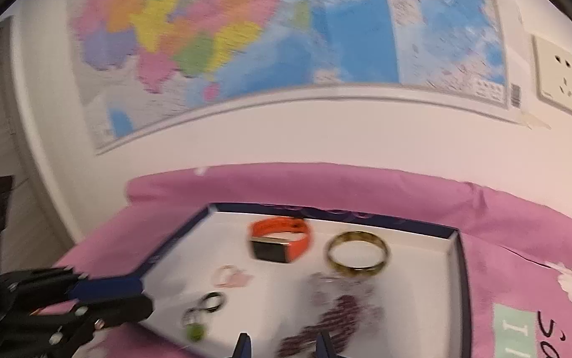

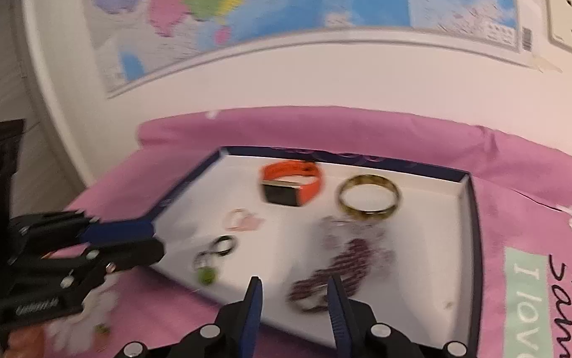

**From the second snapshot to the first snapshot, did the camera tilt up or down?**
up

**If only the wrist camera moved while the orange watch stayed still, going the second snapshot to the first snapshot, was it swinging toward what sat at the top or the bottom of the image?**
the top

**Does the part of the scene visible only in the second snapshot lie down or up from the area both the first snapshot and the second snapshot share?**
down

